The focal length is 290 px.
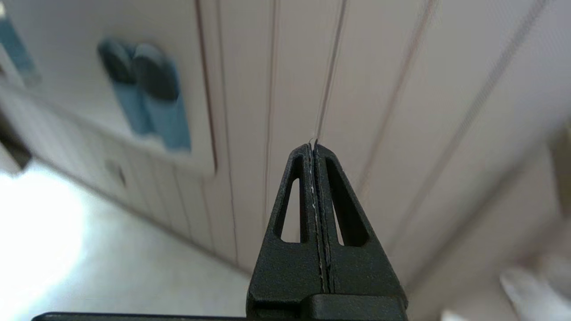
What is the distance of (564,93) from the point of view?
38.2 cm

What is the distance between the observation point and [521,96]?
1.333ft

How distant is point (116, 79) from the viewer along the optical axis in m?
0.813

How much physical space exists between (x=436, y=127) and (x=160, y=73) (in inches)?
24.49

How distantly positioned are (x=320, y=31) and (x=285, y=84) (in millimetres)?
131

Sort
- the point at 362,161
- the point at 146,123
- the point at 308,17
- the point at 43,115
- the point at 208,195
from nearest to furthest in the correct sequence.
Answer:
the point at 308,17 → the point at 362,161 → the point at 146,123 → the point at 208,195 → the point at 43,115

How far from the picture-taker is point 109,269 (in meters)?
1.321

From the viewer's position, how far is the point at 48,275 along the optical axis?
51.21 inches

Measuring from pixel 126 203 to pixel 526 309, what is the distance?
63.13 inches

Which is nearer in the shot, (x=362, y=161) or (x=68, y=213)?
(x=362, y=161)

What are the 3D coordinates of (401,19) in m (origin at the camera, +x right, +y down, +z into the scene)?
(0.170, -0.213, 0.419)

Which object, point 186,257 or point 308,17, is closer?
point 308,17

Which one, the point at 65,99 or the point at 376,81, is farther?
the point at 65,99

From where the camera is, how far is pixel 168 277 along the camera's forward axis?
1.298 meters

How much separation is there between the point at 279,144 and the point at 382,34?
1.103ft

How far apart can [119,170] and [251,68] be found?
970mm

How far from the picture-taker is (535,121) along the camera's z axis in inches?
16.33

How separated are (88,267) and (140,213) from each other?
320mm

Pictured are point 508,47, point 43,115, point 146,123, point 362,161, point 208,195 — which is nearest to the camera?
point 508,47

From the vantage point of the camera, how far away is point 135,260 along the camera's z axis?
1355 mm

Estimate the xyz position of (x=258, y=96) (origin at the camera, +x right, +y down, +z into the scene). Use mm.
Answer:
(-60, -152, 636)

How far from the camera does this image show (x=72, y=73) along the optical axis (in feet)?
3.050

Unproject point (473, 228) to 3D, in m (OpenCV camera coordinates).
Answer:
(0.379, 0.128, 0.579)
